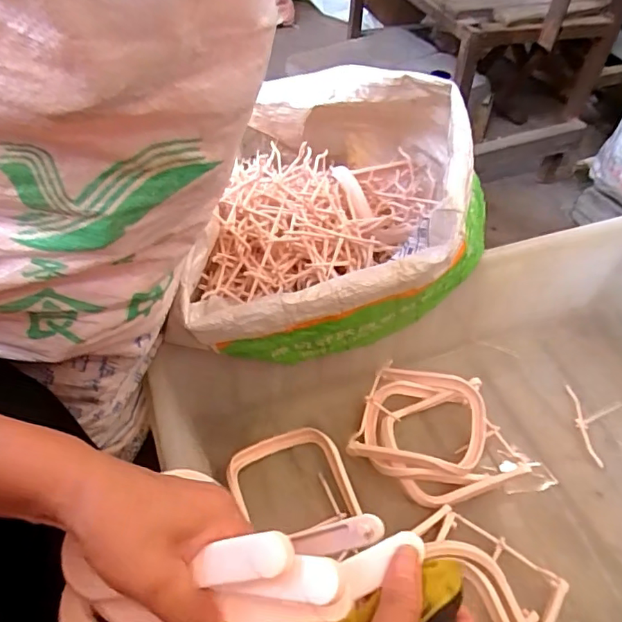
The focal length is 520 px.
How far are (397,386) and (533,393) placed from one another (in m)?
0.247

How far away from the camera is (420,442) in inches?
33.46

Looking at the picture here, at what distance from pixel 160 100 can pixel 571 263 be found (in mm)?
846

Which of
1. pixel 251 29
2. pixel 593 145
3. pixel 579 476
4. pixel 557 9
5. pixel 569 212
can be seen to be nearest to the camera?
pixel 251 29

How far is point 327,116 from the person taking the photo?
985 mm

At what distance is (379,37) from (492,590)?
135.9 centimetres

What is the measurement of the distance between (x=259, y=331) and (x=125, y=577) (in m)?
0.376

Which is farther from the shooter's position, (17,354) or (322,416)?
(322,416)

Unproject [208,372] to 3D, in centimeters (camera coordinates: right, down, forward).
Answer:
(-15.9, 9.6, 79.0)

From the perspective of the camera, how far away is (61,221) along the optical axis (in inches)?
10.56

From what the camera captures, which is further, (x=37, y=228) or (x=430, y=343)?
(x=430, y=343)

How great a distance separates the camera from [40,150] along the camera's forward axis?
0.230 metres

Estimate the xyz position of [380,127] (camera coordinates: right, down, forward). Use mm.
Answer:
(136, -359, 1012)

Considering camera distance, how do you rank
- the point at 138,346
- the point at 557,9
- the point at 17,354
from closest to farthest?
the point at 17,354, the point at 138,346, the point at 557,9

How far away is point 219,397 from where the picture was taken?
0.837 m

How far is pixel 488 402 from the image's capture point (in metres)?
0.938

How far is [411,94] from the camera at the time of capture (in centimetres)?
78.2

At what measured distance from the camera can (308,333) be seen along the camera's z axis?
2.176ft

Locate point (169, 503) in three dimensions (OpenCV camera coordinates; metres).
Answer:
(-0.079, 0.108, 0.286)

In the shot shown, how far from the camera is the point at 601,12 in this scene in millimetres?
1004

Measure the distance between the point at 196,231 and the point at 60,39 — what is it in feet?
0.568

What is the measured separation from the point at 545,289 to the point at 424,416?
31.6 centimetres

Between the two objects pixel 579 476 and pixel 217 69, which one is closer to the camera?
pixel 217 69
